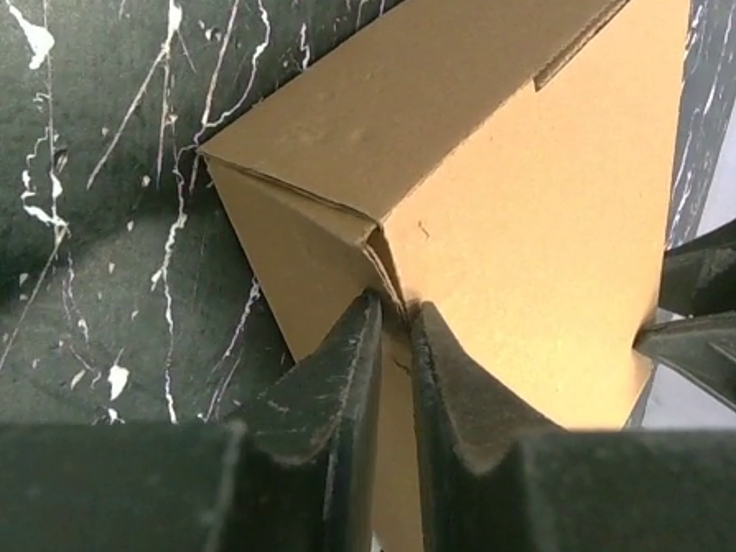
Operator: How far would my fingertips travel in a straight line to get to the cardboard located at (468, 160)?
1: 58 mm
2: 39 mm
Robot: 2: 39 mm
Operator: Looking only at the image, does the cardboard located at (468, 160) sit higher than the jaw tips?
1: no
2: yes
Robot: 2: yes
